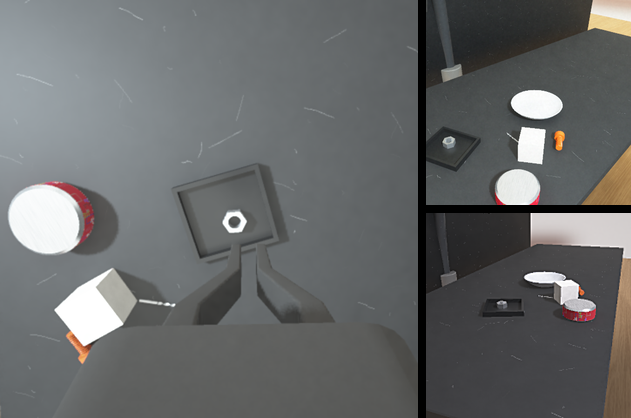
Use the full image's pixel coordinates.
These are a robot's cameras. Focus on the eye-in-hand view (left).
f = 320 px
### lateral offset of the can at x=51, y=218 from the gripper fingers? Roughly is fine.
Left 23cm

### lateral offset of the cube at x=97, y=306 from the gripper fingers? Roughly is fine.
Left 18cm

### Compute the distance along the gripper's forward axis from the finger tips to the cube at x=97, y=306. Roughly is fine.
16cm

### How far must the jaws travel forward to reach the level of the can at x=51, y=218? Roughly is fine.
20cm

